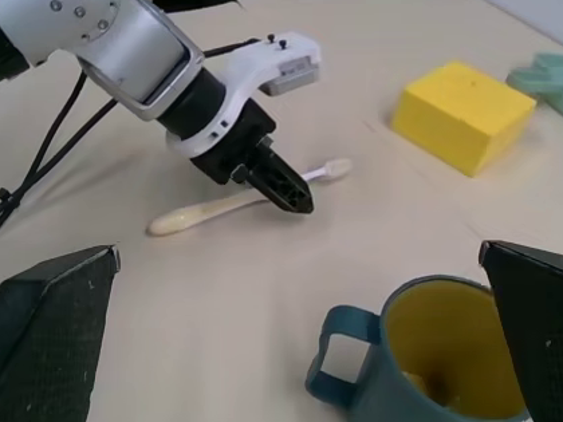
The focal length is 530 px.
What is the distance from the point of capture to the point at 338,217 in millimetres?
421

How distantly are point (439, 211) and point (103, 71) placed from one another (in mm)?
286

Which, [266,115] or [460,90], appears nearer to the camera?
[266,115]

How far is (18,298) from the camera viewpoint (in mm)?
72

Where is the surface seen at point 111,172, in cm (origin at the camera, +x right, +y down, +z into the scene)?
(-13.7, -3.1, 42.8)

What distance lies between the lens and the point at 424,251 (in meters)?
0.406

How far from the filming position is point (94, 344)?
0.293ft

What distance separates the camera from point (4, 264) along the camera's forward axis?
1.169 feet

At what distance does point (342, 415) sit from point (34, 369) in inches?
10.21

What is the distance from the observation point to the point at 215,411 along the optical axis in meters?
0.293

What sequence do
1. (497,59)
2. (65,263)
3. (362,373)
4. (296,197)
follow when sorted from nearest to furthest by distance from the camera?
(65,263) → (362,373) → (296,197) → (497,59)

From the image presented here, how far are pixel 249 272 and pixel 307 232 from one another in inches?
2.35

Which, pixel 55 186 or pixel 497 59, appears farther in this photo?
pixel 497 59

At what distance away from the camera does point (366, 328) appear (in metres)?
0.251

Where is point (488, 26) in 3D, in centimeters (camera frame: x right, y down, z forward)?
(28.3, -25.3, 72.3)

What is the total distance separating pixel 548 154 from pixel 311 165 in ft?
0.804

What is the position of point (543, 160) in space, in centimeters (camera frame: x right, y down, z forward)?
(25.6, -5.0, 51.4)

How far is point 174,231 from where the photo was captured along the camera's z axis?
38.7 cm

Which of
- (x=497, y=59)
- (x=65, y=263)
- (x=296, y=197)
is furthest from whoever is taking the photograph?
(x=497, y=59)

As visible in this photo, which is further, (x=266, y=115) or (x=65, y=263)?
(x=266, y=115)

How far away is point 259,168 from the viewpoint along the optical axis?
0.370 m

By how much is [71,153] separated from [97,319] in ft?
1.246
